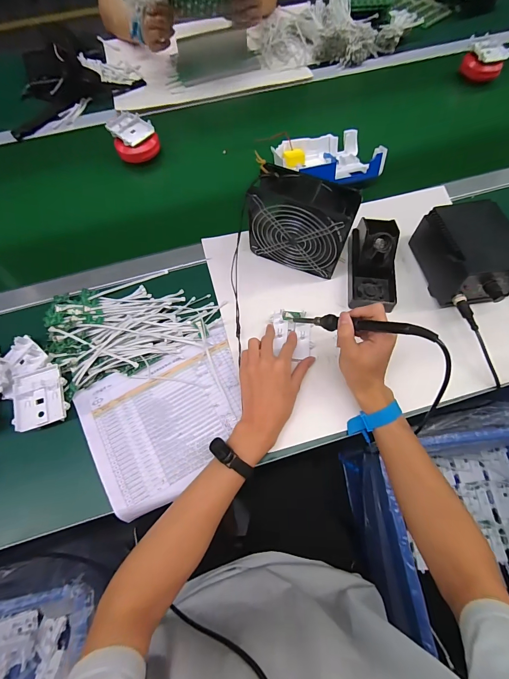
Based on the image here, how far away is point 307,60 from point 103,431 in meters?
0.931

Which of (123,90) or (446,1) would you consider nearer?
(123,90)

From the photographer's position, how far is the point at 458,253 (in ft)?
1.492

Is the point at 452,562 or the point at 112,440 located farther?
the point at 112,440

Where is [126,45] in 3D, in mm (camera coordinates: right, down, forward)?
(-321, -739, 788)

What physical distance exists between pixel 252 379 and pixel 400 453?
20.9 cm

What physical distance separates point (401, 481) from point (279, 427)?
16.9cm

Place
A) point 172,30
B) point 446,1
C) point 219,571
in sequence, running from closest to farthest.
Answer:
point 219,571, point 172,30, point 446,1

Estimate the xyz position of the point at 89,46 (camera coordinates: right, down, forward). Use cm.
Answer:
(-41.2, -73.1, 78.3)

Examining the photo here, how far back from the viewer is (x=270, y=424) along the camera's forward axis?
1.316 feet

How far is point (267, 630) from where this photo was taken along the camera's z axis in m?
0.357

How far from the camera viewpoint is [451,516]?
0.366 metres

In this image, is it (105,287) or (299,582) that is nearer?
(299,582)

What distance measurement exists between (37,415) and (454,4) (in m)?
1.309

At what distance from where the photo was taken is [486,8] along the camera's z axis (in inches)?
30.29

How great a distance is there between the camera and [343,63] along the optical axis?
74.8 centimetres

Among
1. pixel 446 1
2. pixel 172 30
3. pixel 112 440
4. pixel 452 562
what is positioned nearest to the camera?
pixel 452 562

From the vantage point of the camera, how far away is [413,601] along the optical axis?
493mm

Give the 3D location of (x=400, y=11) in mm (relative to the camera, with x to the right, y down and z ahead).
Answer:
(359, -809, 773)

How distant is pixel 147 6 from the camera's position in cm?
65.2

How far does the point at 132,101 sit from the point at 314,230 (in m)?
0.587

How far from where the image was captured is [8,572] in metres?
0.666

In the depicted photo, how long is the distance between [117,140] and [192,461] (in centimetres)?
61.5
